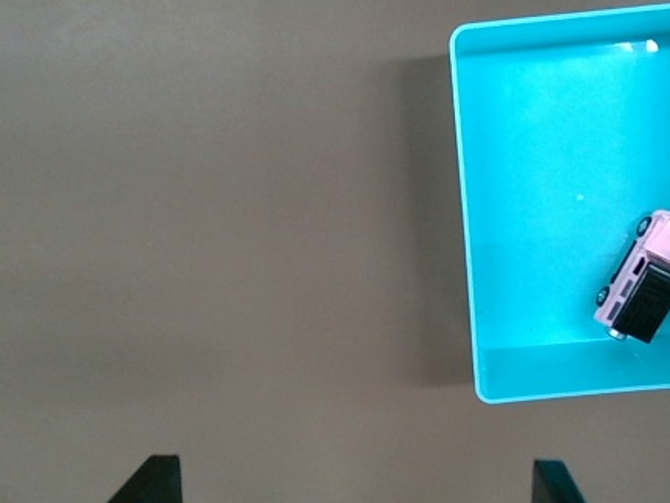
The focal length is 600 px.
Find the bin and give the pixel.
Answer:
(469, 191)

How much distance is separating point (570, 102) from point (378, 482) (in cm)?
41.9

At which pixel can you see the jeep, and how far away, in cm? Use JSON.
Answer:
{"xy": [650, 277], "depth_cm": 47.6}

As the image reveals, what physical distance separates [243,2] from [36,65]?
0.655 ft

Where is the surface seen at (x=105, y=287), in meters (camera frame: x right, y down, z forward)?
(-0.221, 0.035, 0.609)

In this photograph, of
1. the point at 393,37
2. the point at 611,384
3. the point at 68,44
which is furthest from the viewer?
the point at 68,44

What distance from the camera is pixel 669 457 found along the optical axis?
56.8 cm

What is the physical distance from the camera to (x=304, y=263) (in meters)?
0.577

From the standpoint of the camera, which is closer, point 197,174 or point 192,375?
point 197,174

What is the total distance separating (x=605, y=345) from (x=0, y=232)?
587 mm

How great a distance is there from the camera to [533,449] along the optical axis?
586 millimetres

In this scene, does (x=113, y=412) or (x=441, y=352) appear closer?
(x=441, y=352)

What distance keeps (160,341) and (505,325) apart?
339mm

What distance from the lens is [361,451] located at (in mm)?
611

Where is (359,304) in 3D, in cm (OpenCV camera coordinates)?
(2.5, 5.1, 57.8)

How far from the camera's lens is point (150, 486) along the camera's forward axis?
0.138 metres

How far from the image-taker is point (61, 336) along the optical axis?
627 millimetres

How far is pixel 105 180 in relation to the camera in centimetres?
58.6

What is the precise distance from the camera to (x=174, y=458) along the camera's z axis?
160mm
